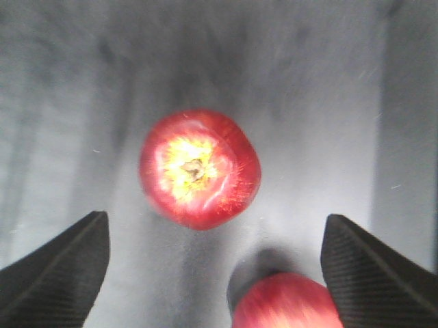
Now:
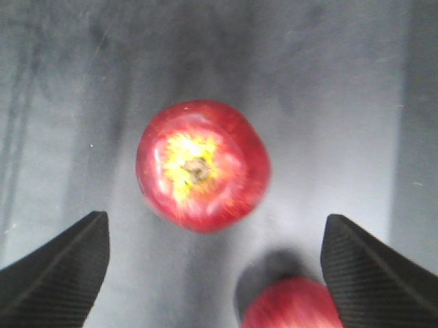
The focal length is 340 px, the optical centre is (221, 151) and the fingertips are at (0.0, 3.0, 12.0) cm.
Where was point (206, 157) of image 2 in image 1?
[203, 158]
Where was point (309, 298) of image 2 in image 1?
[297, 290]
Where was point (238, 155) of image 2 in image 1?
[231, 157]
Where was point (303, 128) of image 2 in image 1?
[291, 135]
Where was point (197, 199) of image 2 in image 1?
[194, 196]
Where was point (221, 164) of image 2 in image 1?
[216, 165]
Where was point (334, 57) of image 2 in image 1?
[319, 72]
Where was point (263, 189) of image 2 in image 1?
[254, 190]
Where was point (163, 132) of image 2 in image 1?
[164, 137]
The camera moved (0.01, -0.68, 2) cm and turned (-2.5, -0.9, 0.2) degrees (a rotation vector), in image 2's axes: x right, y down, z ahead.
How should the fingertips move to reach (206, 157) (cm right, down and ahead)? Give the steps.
In image 1: (203, 158)
Lens distortion: small
Corrected for the turn = (203, 158) rotated by (2.5, 0.9, -0.2) degrees = (208, 143)
Shift in y = 143 − 157 = -14 px
Pixels from centre = 143 − 151 = -8 px
Depth = (focal length × move down − pixels from centre × move ahead) / shift = (340 × (-0.68) − (-8) × 2) / (-14) = (-231.2 − (-16)) / (-14) = -215.2 / (-14) = 15.4 cm
Right of the camera = (x − centre x) × depth / focal length = (206 − 221) × 15.4 / 340 = -0.7 cm
Down from the camera = (y − centre y) × depth / focal length = (157 − 151) × 15.4 / 340 = 0.3 cm
From the fingertips = (right, down, depth) − fingertips = (-0.7, 0.3, 15.4) − (0.0, 3.0, 12.0) = (-0.7, -2.7, 3.4) cm
If I closed now, would that point be between the fingertips? no
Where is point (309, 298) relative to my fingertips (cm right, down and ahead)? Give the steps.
In image 1: (297, 290)
Lens distortion: small
Corrected for the turn = (297, 290) rotated by (2.5, 0.9, -0.2) degrees = (302, 273)
Shift in y = 273 − 298 = -25 px
Pixels from centre = 273 − 151 = 122 px
Depth = (focal length × move down − pixels from centre × move ahead) / shift = (340 × (-0.68) − 122 × 2) / (-25) = (-231.2 − 244) / (-25) = -475.2 / (-25) = 19.0 cm
Right of the camera ≈ 4.8 cm
Down from the camera ≈ 8.1 cm
From the fingertips = (right, down, depth) − fingertips = (4.8, 8.1, 19.0) − (0.0, 3.0, 12.0) = (4.8, 5.1, 7.0) cm
If I closed now, would that point be between the fingertips? no
